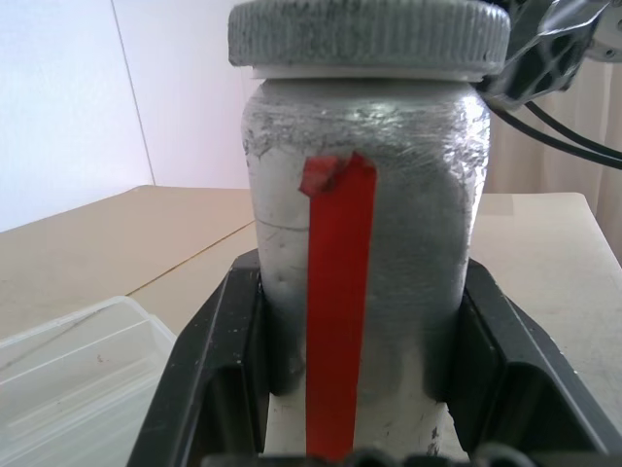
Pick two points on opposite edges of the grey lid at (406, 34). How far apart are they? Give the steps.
Actual size ≈ 4.5 cm
Endpoints: (228, 28), (507, 38)
Apparent size = √((507 − 228)² + (38 − 28)²) = 279 px
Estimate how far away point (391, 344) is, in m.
0.066
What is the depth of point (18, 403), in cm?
21.8
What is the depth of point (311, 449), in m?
0.075
